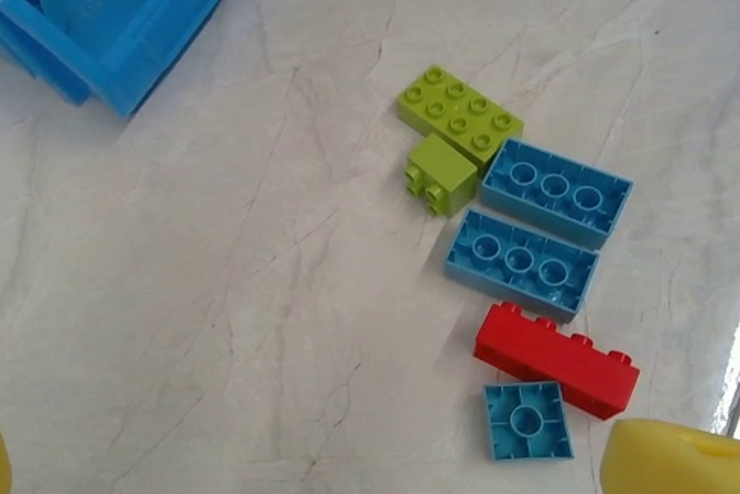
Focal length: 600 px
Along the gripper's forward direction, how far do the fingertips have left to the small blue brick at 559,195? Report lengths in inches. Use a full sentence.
The approach-axis offset between the TCP and the small blue brick at 559,195 is 7.7 inches.

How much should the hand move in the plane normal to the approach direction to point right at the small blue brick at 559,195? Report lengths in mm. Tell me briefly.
Go 125 millimetres right and 40 millimetres down.

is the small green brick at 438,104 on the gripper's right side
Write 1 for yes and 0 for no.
1

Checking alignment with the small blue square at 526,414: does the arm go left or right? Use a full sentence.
To bring the tool in line with the small blue square at 526,414, nudge it right.

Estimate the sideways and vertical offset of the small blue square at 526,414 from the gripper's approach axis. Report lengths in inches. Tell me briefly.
Move 3.8 inches right and 4.5 inches down.

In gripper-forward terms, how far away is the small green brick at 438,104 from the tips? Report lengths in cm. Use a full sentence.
The gripper's remaining advance to be level with the small green brick at 438,104 is 25.7 centimetres.

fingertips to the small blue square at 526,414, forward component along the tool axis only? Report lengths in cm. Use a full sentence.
For the fingertips to be even with the small blue square at 526,414, the arm must advance 12.7 centimetres.

